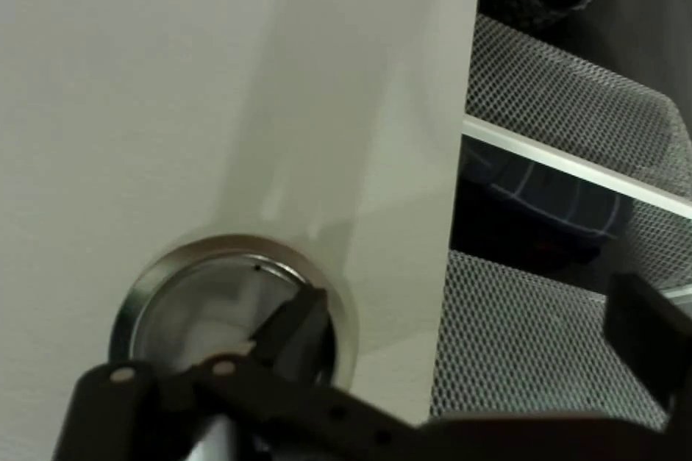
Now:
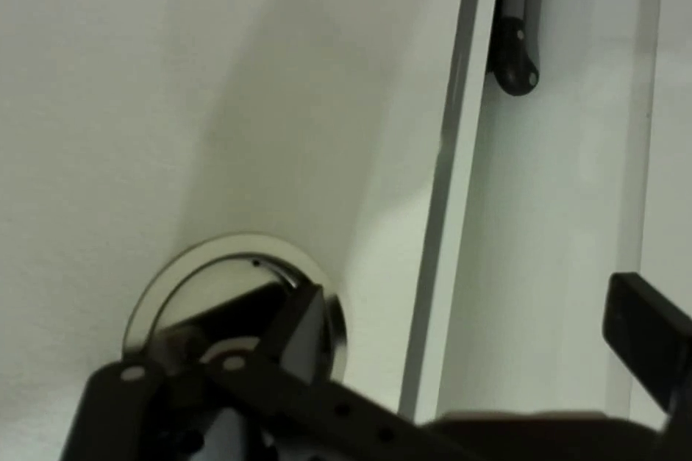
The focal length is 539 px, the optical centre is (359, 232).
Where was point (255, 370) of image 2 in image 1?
on the gripper
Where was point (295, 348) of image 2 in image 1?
on the gripper
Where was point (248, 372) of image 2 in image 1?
on the gripper
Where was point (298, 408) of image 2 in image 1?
on the gripper
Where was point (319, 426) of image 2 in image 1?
on the gripper
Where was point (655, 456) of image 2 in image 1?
on the gripper
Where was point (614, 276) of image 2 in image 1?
on the gripper
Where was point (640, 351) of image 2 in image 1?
on the gripper
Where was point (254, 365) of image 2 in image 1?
on the gripper
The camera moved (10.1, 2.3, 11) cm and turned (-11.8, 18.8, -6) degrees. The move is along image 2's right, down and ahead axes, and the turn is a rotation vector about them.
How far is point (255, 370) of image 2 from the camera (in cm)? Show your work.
Match in image 1: it moves with the camera, so can't triangulate
Estimated depth: about 10.8 cm
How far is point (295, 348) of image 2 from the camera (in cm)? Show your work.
Match in image 1: it moves with the camera, so can't triangulate
Estimated depth: about 12.1 cm
